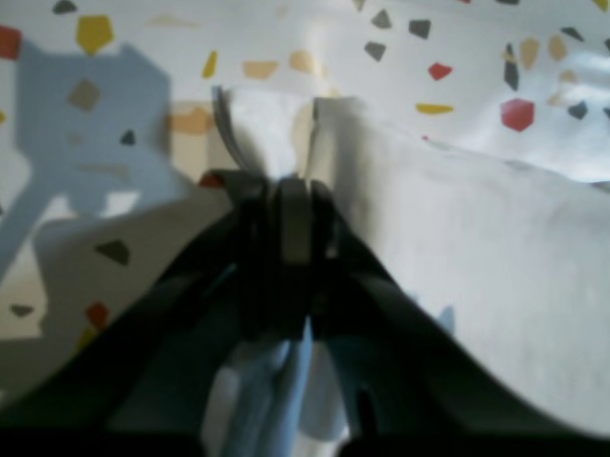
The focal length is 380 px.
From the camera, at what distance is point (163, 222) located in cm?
12.6

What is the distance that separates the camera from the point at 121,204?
0.407 feet

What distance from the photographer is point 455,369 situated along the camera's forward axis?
5.9 cm

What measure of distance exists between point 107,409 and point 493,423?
0.170 feet

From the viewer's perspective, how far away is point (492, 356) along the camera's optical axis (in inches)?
6.46

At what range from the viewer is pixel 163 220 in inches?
4.98

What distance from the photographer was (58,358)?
4.50 inches

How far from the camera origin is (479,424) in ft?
0.17

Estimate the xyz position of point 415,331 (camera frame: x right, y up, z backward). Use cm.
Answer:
(1.9, -1.8, -6.6)

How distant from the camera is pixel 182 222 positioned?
0.419ft

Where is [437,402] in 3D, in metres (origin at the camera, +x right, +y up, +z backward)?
(0.019, -0.025, -0.054)

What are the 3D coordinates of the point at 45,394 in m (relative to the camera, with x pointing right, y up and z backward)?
(-0.037, -0.024, -0.050)

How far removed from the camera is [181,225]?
12.7cm
